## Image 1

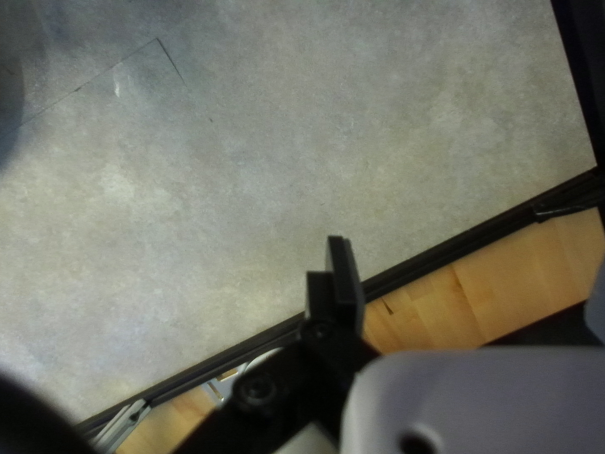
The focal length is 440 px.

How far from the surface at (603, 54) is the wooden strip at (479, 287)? approx. 24.4 centimeters
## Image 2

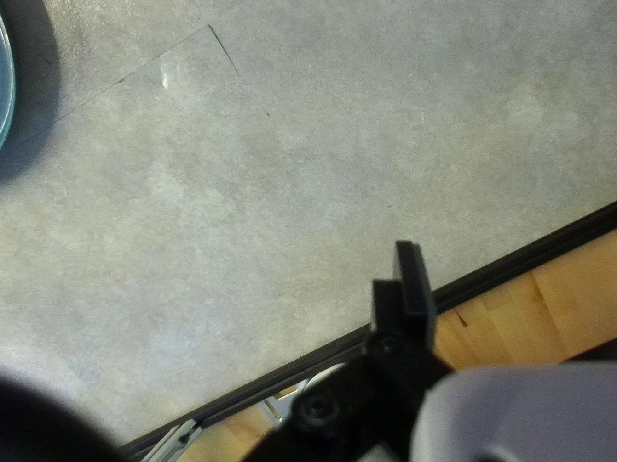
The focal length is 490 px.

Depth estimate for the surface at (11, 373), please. approx. 50.4 centimeters
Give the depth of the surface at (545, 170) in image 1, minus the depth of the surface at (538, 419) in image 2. 37.8 centimeters
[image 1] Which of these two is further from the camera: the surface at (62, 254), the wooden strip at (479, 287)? the wooden strip at (479, 287)
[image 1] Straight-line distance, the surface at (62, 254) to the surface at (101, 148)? approx. 11.8 centimeters
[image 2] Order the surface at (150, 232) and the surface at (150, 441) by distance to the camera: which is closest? the surface at (150, 232)
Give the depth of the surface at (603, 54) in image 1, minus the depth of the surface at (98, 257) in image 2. -6.0 centimeters
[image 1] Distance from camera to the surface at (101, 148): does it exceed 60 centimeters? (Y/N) N
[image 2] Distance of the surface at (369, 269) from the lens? approx. 45.4 centimeters
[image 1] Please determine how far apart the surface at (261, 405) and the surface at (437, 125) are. approx. 37.5 centimeters
